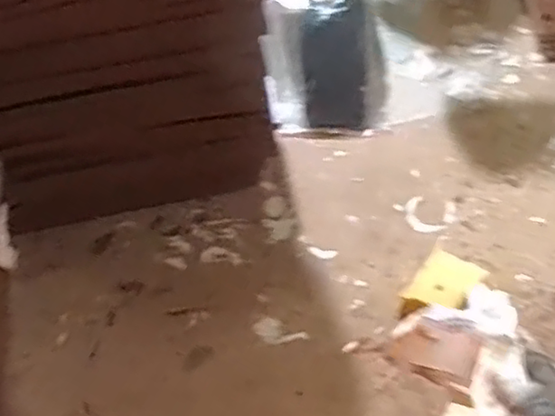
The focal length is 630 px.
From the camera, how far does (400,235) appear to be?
2.389 feet

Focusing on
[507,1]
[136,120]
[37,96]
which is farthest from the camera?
[507,1]

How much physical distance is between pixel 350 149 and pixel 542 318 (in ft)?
0.96

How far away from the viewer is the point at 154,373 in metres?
0.67

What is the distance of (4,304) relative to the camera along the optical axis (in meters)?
0.70

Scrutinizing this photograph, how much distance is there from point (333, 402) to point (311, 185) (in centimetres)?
25.5

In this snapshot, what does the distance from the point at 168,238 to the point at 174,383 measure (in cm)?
16.8

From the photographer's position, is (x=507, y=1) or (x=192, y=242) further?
(x=507, y=1)

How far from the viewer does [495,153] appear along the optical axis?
30.30 inches

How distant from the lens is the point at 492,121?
2.602ft

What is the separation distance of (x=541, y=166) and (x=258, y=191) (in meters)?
0.34

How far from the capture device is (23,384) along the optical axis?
673mm

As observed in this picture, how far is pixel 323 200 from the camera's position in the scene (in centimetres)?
75.6

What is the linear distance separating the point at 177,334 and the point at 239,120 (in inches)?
9.46

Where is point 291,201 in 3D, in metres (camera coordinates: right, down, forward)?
(0.018, -0.010, 0.761)

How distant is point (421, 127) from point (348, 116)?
9.4 cm

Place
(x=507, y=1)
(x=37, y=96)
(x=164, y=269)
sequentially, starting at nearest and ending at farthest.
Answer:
(x=37, y=96), (x=164, y=269), (x=507, y=1)

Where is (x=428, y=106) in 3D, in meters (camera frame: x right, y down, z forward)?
(0.199, -0.134, 0.815)

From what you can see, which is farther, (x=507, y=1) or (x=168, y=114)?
(x=507, y=1)

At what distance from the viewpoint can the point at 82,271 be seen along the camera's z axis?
0.74 metres

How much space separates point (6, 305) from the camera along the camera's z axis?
702 mm

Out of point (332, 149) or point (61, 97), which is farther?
point (332, 149)

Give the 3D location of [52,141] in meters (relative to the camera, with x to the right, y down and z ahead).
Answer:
(-0.239, -0.072, 0.679)
